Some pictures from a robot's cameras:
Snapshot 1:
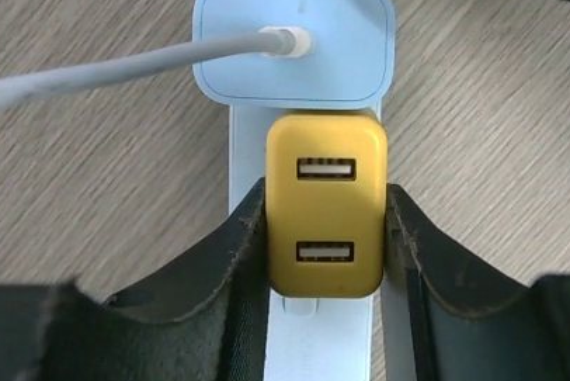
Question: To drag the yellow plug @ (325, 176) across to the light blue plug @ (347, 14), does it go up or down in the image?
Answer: up

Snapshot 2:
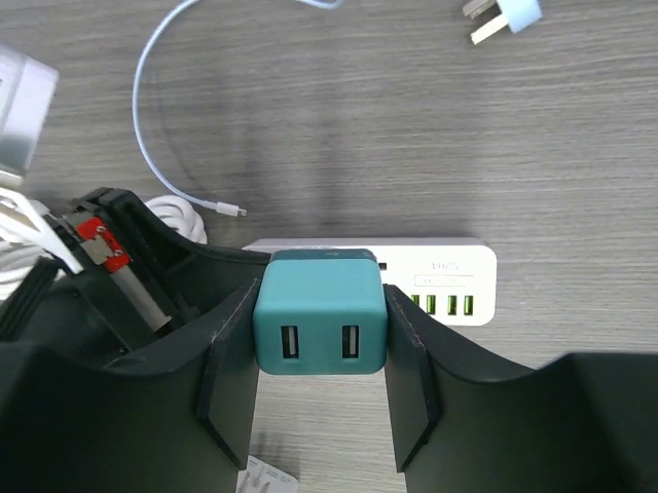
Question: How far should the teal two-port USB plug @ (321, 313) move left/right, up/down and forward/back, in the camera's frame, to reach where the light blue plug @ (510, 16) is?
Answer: 4.0 in right; 5.7 in up; 4.0 in forward

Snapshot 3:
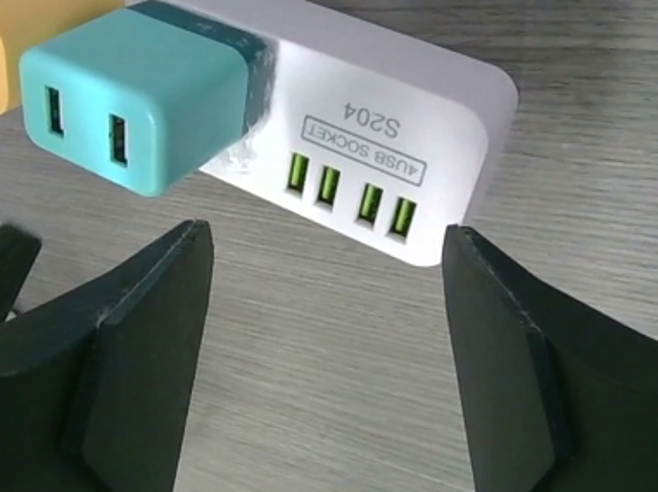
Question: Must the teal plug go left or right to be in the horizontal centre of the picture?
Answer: right

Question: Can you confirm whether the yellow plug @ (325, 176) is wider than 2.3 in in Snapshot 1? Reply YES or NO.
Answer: NO

